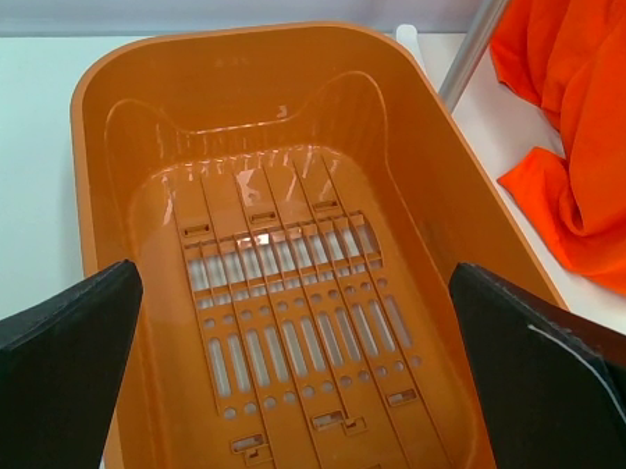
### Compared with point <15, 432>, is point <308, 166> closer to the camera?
no

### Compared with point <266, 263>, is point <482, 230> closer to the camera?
yes

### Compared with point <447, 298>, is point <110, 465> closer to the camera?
yes

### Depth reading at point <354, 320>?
~478 mm

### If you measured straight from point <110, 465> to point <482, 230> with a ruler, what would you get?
~283 mm

